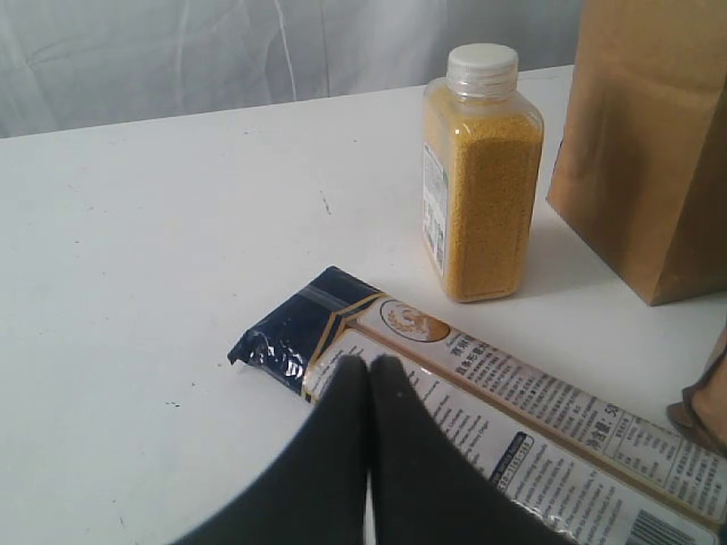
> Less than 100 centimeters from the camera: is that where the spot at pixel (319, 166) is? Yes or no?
yes
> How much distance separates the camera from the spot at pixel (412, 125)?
62.3 centimeters
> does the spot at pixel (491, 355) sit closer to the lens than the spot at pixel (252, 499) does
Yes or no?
no
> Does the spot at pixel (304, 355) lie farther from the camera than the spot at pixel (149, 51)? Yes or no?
no
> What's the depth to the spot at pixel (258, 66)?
73.6 centimeters
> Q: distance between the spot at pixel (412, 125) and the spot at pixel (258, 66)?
24.6 centimeters
